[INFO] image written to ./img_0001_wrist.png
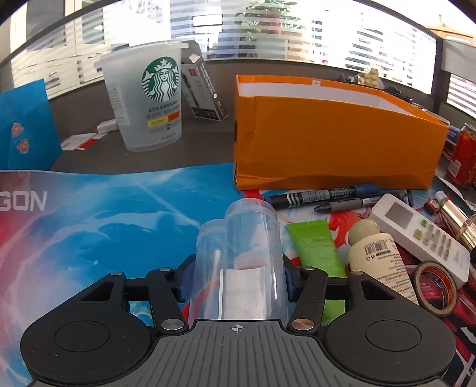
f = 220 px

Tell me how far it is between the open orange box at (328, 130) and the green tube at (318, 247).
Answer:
11.5 centimetres
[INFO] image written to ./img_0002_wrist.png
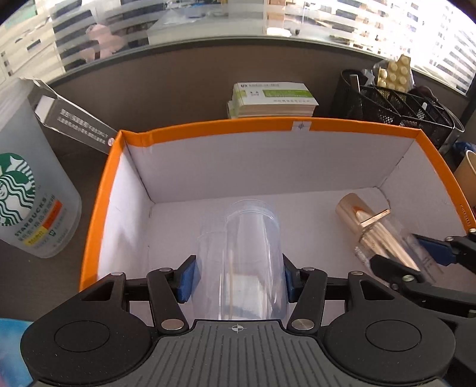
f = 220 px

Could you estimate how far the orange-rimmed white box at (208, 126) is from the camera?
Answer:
15.4 centimetres
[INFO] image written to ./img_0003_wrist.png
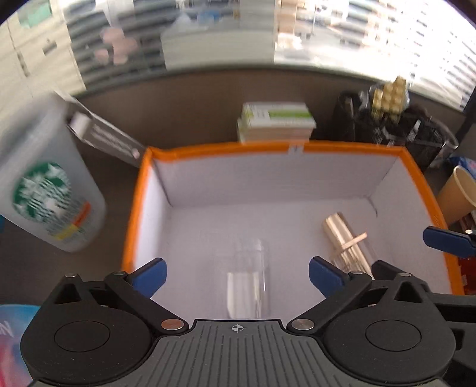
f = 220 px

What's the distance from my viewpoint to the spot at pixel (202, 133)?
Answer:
33.1 centimetres
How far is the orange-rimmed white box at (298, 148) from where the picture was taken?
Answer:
20.4 centimetres
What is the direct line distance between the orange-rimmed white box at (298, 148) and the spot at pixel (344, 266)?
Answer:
13.7 centimetres
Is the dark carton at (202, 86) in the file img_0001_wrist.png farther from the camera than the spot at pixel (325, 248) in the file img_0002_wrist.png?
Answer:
Yep
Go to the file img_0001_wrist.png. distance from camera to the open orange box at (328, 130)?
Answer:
19.9 centimetres
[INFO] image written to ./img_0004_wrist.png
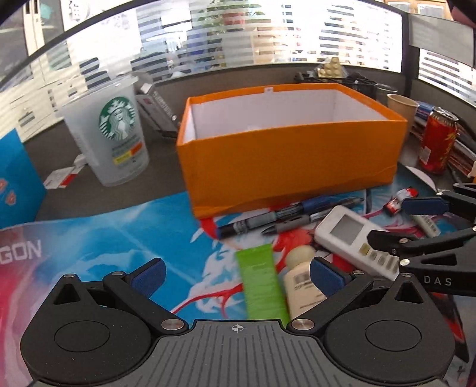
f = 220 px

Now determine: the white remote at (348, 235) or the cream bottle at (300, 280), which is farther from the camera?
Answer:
The white remote
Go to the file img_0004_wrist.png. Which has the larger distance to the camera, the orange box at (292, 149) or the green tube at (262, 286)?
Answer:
The orange box
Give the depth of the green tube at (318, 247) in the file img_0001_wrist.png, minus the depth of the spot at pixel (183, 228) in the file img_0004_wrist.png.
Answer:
-9.8 centimetres
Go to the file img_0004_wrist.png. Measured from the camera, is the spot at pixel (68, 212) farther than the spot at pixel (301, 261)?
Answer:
Yep
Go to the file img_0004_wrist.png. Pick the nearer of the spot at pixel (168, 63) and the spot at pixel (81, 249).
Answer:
The spot at pixel (81, 249)
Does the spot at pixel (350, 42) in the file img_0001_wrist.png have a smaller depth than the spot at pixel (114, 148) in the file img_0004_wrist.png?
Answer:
Nope
